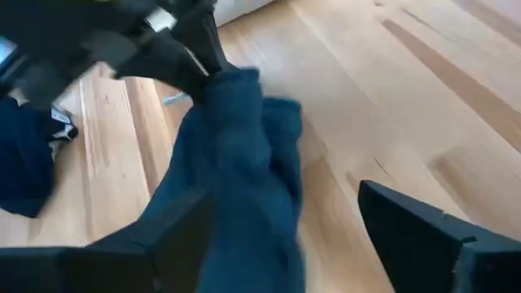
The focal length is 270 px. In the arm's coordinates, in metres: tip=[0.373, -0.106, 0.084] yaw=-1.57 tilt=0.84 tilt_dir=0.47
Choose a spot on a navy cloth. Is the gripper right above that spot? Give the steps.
Navy cloth: at (261, 212)
Spot straight below the gripper: (337, 216)
Error right in the picture ≈ -0.038 m
Error up in the picture ≈ 0.000 m
Picture right, in the arm's axes = (cos(yaw), sin(yaw)) = (cos(-1.57), sin(-1.57)) = (0.001, -1.000)
Picture up, in the arm's axes = (-sin(yaw), cos(yaw)) = (1.000, 0.001)
Move = error right × picture right + error up × picture up = -0.038 × (0.001, -1.000) + 0.000 × (1.000, 0.001) = (0.000, 0.038) m
Target = tip + move = (0.373, -0.106) + (0.000, 0.038) = (0.373, -0.068) m
Distance to move = √(0.000² + 0.038²) = 0.038 m
Lined up (within 0.02 m)? 0.038 ≥ 0.02, so no
